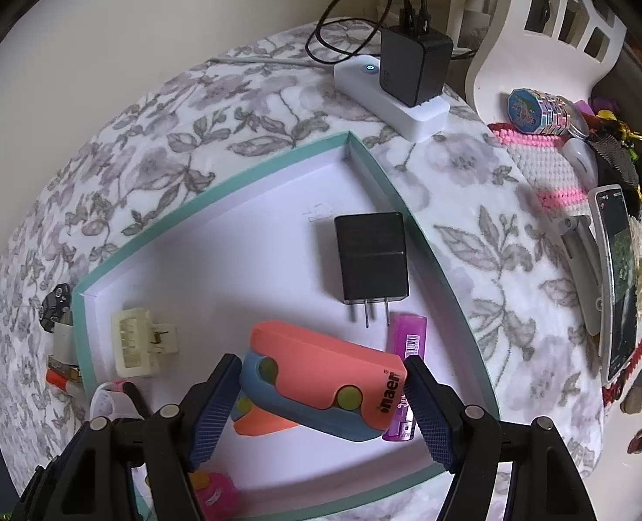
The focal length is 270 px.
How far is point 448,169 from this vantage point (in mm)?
197

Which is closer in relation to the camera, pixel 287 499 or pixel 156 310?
pixel 287 499

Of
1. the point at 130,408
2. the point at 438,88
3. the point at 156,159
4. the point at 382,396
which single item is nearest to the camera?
the point at 382,396

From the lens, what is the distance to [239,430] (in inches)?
5.22

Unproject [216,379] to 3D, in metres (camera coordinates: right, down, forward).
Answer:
(-0.038, 0.043, 0.085)

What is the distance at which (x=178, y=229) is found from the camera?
0.195m

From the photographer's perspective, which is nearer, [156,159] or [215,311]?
[215,311]

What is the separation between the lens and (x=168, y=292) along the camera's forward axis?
0.190 meters

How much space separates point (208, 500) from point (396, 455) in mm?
128

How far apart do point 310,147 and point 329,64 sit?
0.144 m

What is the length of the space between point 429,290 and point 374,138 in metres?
0.138

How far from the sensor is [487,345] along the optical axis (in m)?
0.152

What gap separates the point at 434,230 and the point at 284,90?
0.214 m

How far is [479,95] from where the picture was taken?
0.214 m

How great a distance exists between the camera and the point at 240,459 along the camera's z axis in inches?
5.70

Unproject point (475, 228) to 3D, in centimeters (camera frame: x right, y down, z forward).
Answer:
(11.6, -2.7, 17.9)

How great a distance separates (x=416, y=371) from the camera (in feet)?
0.299

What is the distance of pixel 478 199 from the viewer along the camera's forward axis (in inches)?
7.31

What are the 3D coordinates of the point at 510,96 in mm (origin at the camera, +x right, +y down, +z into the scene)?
(216, -197, 207)

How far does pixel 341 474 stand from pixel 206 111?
0.370 meters

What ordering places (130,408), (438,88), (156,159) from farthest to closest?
1. (156,159)
2. (438,88)
3. (130,408)

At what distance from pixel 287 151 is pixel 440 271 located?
0.424 ft

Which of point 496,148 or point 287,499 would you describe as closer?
point 287,499
